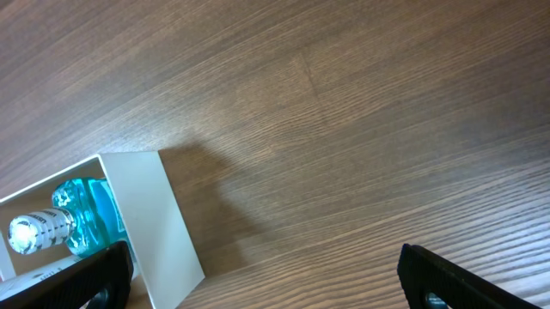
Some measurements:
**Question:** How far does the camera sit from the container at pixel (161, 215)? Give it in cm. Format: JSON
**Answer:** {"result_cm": 33.7}

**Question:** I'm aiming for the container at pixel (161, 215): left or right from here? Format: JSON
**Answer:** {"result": "left"}

